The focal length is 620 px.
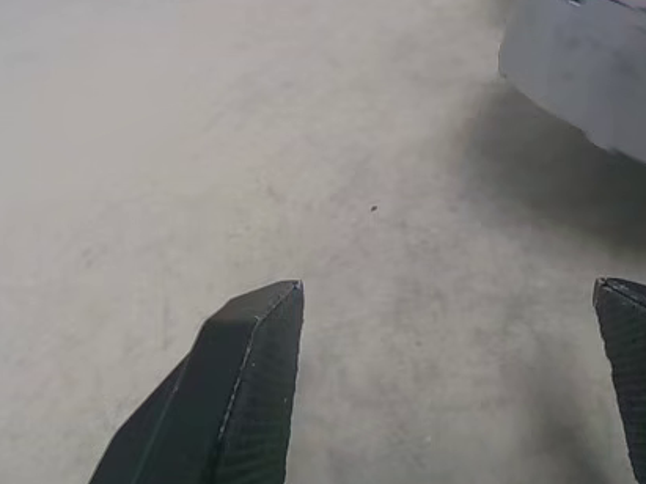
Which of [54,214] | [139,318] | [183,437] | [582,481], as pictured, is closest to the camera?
[183,437]

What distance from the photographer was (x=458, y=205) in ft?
0.500

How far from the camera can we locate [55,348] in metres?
0.149

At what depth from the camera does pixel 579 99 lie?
111 mm

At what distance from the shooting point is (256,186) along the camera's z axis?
178mm

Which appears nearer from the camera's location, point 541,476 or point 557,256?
point 541,476

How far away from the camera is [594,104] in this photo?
0.109 meters

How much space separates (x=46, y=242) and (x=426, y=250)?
0.354ft

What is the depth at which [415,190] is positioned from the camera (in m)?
0.160

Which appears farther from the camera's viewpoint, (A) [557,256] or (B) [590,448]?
(A) [557,256]

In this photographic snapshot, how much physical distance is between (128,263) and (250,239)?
33mm

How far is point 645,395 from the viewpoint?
0.276 ft

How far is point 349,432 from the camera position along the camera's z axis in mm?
116

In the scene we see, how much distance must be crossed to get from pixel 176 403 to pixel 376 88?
15.1cm

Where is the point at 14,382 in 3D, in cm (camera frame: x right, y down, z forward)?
(-6.9, 3.2, 14.4)

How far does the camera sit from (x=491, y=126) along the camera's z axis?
0.562 ft

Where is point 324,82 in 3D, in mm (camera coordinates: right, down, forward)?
(1, -54, 210)

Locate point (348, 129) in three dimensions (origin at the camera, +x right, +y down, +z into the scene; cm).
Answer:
(0.8, -3.4, 18.7)

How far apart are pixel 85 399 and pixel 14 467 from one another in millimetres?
18

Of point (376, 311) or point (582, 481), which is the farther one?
point (376, 311)

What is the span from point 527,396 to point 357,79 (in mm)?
129

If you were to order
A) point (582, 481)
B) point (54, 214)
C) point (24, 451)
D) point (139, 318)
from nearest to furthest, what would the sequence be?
1. point (582, 481)
2. point (24, 451)
3. point (139, 318)
4. point (54, 214)

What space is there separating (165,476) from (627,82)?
9.3 cm
